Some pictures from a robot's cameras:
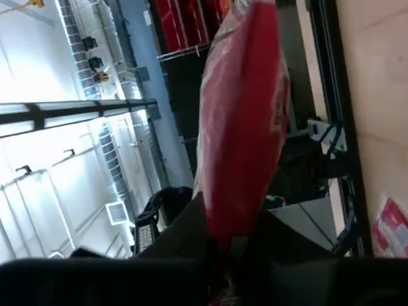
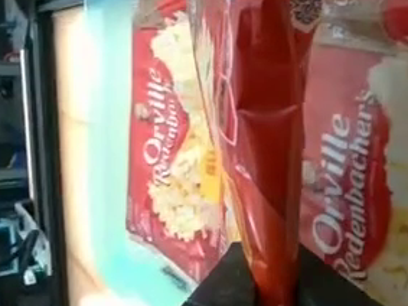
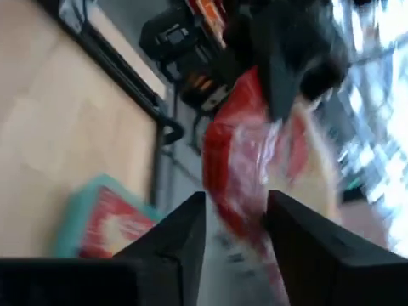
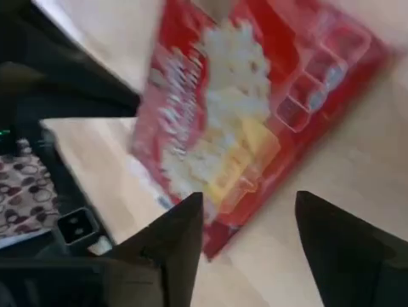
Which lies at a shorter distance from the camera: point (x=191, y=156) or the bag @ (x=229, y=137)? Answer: The bag @ (x=229, y=137).
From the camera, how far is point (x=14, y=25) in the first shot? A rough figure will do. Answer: About 3.1 meters.
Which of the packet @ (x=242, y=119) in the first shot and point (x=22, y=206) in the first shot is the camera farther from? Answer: Point (x=22, y=206) in the first shot.
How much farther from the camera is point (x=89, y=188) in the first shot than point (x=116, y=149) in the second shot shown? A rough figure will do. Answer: 3.6 meters.
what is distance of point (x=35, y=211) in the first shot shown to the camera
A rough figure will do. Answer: About 2.9 meters.
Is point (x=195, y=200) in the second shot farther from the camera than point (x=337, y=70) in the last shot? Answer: Yes.
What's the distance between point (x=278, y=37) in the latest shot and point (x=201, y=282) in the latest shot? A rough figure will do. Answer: About 0.2 meters.
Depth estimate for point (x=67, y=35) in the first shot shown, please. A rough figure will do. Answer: About 3.9 meters.
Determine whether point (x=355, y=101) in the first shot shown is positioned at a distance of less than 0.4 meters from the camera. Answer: No.
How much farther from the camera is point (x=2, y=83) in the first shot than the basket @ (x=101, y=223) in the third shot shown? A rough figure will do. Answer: 2.4 meters.
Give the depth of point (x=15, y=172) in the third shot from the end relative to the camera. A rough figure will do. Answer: About 2.7 meters.
